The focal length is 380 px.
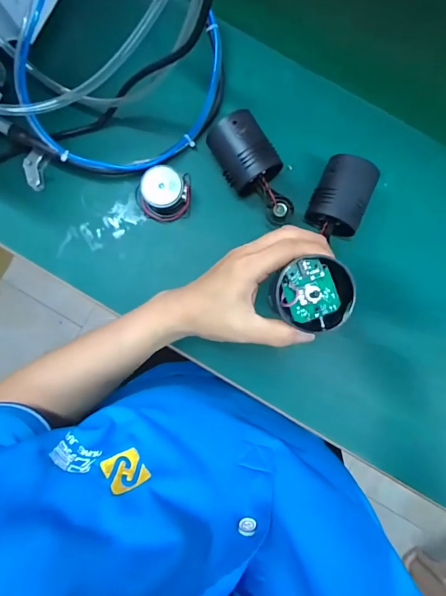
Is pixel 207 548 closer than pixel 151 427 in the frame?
Yes

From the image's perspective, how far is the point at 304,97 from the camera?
0.433 metres

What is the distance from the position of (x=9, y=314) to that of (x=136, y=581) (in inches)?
43.48

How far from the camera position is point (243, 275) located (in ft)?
0.927

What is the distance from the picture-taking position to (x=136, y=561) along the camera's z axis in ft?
0.609

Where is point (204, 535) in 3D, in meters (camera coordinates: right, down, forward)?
(-0.010, 0.130, 0.209)

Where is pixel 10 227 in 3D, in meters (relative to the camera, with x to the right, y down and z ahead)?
(-0.238, -0.079, 0.426)

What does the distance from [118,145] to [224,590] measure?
0.488 metres

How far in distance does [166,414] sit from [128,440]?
3.2 centimetres

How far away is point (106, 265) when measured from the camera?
1.407 ft

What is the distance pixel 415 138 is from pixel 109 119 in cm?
34.2

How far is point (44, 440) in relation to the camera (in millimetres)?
229

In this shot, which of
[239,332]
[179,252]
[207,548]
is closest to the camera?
[207,548]

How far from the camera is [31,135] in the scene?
0.381 m

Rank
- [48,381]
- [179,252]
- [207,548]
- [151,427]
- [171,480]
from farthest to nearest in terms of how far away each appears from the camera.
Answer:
[179,252] → [48,381] → [151,427] → [171,480] → [207,548]

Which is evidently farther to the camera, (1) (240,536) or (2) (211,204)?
(2) (211,204)

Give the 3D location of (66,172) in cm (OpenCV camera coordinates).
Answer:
(-17.5, -14.0, 42.4)

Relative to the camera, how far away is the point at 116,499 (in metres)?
0.214

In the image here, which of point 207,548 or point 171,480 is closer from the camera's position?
point 207,548

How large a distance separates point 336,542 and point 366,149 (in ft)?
1.302

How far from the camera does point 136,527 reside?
0.201 m

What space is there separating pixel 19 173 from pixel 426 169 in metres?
0.459

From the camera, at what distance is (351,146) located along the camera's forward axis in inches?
17.50
